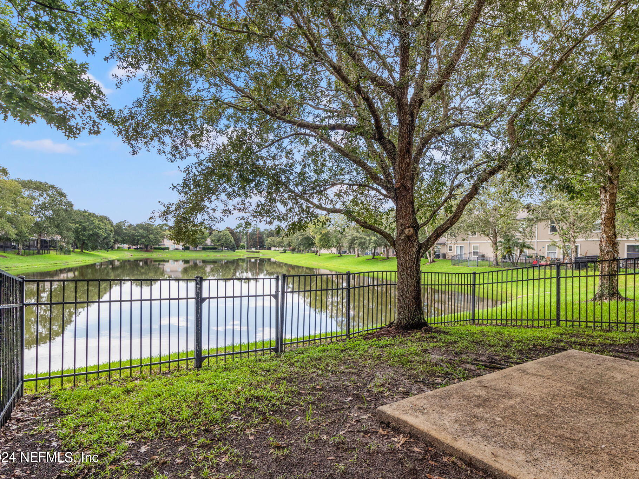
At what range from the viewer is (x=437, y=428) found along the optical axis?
277 cm

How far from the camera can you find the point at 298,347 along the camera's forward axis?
6.96 m

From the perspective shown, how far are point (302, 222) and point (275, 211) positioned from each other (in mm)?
675

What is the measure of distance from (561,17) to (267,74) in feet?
23.6

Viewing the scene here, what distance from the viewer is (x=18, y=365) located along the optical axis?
4.22 meters

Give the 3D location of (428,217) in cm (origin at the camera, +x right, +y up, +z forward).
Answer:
(293, 58, 860)

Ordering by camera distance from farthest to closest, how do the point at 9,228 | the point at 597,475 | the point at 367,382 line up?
1. the point at 9,228
2. the point at 367,382
3. the point at 597,475

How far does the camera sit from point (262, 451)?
283 centimetres

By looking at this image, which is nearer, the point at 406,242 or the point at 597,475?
the point at 597,475

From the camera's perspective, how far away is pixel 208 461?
273 cm

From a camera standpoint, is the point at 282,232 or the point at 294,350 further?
the point at 282,232

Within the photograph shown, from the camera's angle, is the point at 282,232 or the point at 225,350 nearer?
the point at 225,350

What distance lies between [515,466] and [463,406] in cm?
98

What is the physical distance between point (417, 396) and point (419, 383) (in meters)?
0.76

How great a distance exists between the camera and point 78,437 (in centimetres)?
320

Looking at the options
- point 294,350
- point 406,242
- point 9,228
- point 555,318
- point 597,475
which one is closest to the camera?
point 597,475

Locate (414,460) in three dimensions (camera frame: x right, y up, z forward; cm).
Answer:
(75, -174, 254)

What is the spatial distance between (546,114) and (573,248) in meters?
23.6

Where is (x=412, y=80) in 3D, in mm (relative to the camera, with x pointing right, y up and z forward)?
(1892, 3232, 6555)

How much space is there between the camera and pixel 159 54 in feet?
22.3

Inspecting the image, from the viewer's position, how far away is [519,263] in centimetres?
3621

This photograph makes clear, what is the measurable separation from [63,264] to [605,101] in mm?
47709

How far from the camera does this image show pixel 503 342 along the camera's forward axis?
6423mm
